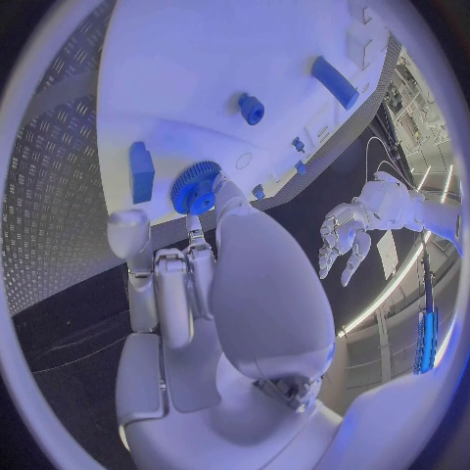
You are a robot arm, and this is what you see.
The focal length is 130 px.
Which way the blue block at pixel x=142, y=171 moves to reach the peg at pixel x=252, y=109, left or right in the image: right.
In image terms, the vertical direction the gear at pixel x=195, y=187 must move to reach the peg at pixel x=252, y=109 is up.
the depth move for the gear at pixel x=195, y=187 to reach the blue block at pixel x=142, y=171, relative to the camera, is closer
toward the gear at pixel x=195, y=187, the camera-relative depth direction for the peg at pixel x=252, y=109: farther
